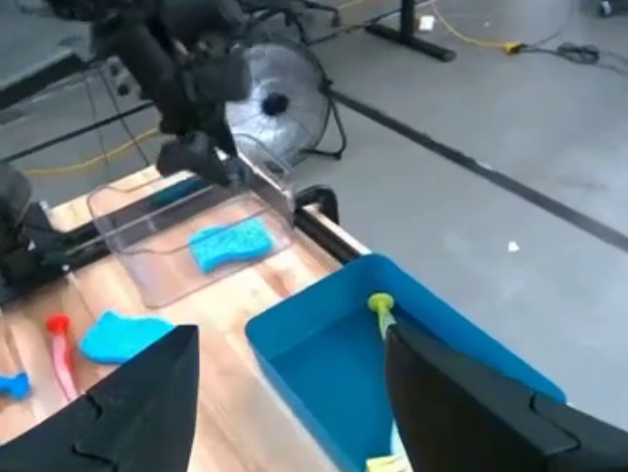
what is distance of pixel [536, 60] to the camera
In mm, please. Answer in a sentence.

Pixel [536, 60] lies at roughly 3067 millimeters from the camera.

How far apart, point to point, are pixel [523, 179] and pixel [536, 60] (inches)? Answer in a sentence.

A straight line from pixel [523, 179] to pixel [536, 60] would be 44.2 inches long.

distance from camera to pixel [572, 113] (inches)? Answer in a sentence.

The depth of pixel [572, 113] is 103.4 inches.

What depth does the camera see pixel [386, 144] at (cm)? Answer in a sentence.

In this image, the depth of pixel [386, 144] is roughly 255.3 centimeters.

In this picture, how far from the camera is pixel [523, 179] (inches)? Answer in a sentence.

The distance between the lens and pixel [523, 179] is 89.7 inches.

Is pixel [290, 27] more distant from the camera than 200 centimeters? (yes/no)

Yes

